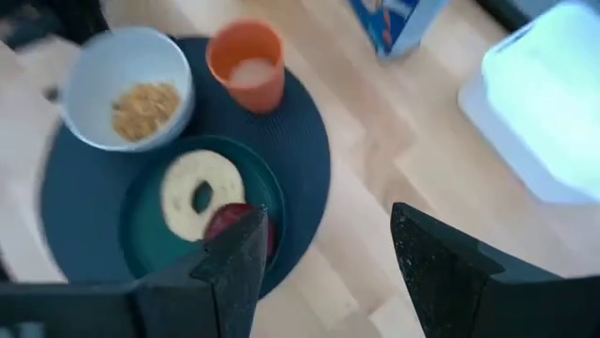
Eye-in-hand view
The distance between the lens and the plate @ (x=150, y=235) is 0.376 meters.
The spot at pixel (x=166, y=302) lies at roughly 0.040 meters from the camera.
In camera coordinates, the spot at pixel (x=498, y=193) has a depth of 0.374 meters.
